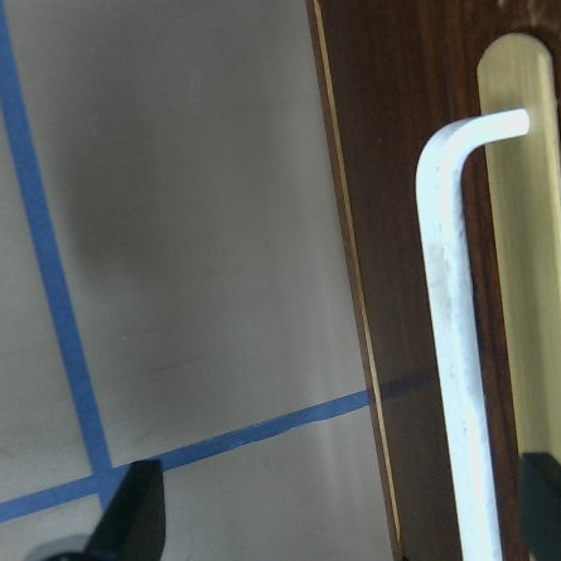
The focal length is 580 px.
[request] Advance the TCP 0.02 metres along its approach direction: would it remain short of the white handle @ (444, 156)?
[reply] No.
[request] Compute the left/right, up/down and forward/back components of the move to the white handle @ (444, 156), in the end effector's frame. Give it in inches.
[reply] 1.1 inches right, 3.4 inches up, 0.3 inches forward.
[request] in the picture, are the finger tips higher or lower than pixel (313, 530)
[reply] Higher.
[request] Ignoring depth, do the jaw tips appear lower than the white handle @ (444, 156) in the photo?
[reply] Yes.
